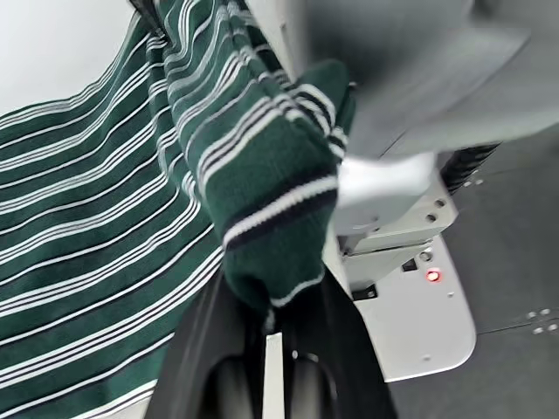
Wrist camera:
Question: Looking at this photo, what's the depth of the spot at x=516, y=348 in cm? Round it. Number only.
Answer: 72

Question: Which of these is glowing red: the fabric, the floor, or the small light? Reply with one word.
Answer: Light

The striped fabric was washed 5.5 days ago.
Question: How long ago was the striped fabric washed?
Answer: The striped fabric was washed 5.5 days ago.

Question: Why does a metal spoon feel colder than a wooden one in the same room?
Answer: Metal conducts heat away from your hand faster than wood does, so it feels colder even at the same temperature.

Question: Tell me how far into the scene the spot at x=52, y=172 sits, measured from the camera. Use cm. Round it. Number only.
Answer: 21

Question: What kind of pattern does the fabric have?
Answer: White and black stripes on green

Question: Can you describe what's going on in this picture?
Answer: A dark gripper is pinching a fold of green striped fabric, lifting part of it above a white surface. Another dark gripper tip touches the cloth near the top left. On the right are blurry pale machine parts, a white base with a small red light, and a dark grey floor.

Question: Could you tell me how far apart the spot at x=452, y=92 and the T-shirt at pixel x=261, y=175 really are in cm? Round it. Number only.
Answer: 10

